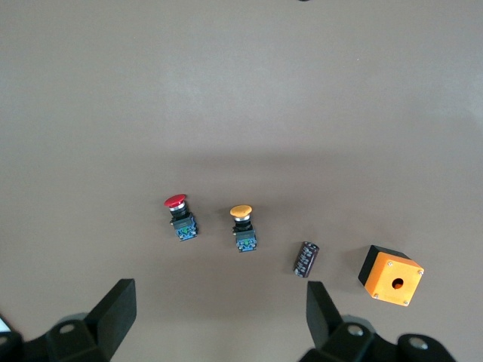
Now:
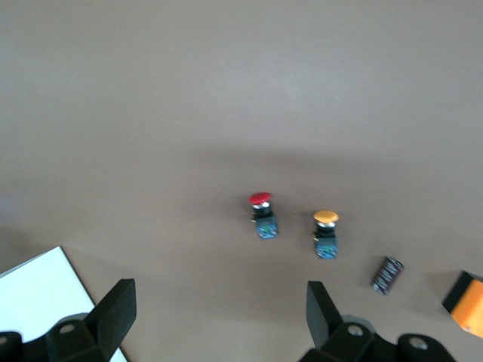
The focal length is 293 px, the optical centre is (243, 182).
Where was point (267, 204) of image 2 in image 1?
[182, 206]
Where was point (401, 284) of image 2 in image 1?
[319, 265]
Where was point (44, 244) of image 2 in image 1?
out of view
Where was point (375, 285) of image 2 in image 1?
[296, 270]
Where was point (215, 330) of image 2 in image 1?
[151, 339]
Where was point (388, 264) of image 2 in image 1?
[305, 248]
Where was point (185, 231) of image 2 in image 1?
[105, 242]
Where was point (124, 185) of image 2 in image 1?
[33, 202]
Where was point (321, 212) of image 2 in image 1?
[237, 207]
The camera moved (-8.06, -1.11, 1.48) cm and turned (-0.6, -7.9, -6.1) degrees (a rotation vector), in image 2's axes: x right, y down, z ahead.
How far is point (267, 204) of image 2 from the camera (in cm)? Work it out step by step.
Match in image 1: (182, 206)
Lens distortion: small
With the camera's turn undone = (182, 206) rotated by (0.6, 7.9, 6.1) degrees = (221, 198)
Shift in x = 221 - 267 = -46 px
Pixels from centre = 221 - 243 = -22 px
Depth = (focal length * move right - pixels from centre * move ahead) / shift = (293 * (-8.06) - (-22) * 1.48) / (-46) = (-2361.58 - (-32.56)) / (-46) = -2329.02 / (-46) = 50.6 cm
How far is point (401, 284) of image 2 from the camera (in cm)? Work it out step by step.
Match in image 1: (319, 265)
Lens distortion: small
With the camera's turn undone = (319, 265) rotated by (0.6, 7.9, 6.1) degrees = (354, 275)
Shift in x = 354 - 401 = -47 px
Pixels from centre = 354 - 243 = 111 px
Depth = (focal length * move right - pixels from centre * move ahead) / shift = (293 * (-8.06) - 111 * 1.48) / (-47) = (-2361.58 - 164.28) / (-47) = -2525.86 / (-47) = 53.7 cm
